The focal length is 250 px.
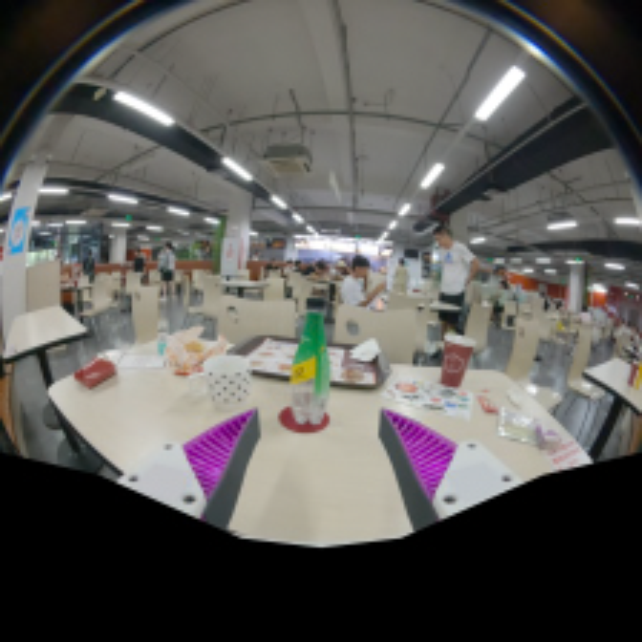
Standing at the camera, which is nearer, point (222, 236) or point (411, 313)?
point (411, 313)

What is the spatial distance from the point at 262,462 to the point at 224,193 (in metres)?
7.488

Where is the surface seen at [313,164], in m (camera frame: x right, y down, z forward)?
(-0.196, -3.458, 4.828)

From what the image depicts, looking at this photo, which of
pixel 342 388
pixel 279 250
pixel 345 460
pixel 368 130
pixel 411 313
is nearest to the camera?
pixel 345 460

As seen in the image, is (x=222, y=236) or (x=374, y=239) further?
(x=374, y=239)

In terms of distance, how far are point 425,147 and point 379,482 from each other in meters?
4.858

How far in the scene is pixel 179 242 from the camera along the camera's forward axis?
6804 mm

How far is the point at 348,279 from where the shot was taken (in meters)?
2.721

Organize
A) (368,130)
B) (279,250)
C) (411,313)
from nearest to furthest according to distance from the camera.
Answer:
(411,313)
(368,130)
(279,250)

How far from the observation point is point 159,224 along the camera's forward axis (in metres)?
6.254

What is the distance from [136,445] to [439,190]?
6999mm

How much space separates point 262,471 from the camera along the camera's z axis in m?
0.279

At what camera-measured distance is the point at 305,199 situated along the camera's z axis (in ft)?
22.459

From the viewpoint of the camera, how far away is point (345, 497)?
0.246 m

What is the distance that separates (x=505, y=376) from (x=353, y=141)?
4.495 metres

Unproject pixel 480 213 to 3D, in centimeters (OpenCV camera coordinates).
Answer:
(462.8, -311.8, 577.6)

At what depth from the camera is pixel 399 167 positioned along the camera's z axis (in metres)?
4.437

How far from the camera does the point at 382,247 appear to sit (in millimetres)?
7525

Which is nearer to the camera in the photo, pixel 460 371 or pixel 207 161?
pixel 460 371

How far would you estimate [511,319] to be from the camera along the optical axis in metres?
4.369

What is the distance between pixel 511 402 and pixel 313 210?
785.0 centimetres

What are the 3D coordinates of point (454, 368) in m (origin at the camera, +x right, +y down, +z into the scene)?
(0.330, 0.122, 0.558)

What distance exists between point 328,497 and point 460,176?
6056 millimetres
